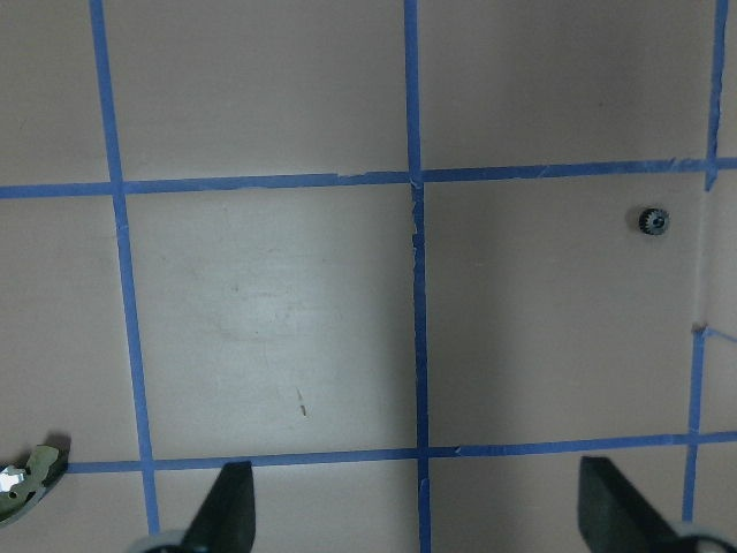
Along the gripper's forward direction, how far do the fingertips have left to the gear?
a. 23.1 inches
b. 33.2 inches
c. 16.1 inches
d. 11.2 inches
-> d
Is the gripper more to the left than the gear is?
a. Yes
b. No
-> a
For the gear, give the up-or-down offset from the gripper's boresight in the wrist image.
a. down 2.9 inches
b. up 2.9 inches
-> b
